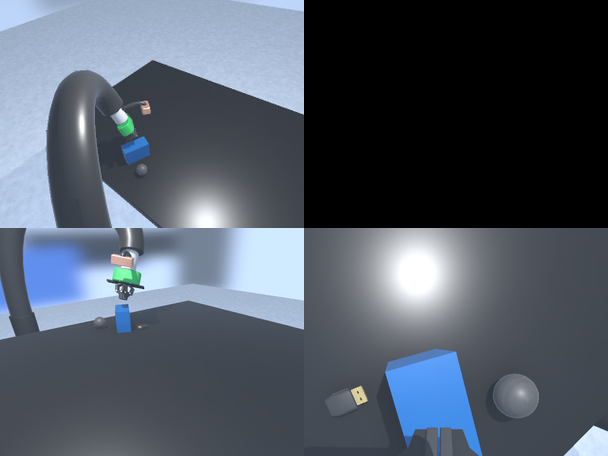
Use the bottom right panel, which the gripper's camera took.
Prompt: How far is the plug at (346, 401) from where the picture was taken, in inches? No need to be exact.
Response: Roughly 7in.

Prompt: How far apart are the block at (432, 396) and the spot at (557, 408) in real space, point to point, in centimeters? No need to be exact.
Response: Straight line: 17cm.

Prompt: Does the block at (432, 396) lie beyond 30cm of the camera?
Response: Nope

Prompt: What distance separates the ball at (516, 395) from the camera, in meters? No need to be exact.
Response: The depth is 0.18m.

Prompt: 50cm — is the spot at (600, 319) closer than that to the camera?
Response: Yep

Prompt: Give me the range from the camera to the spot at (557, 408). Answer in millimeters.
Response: Roughly 237mm from the viewpoint.

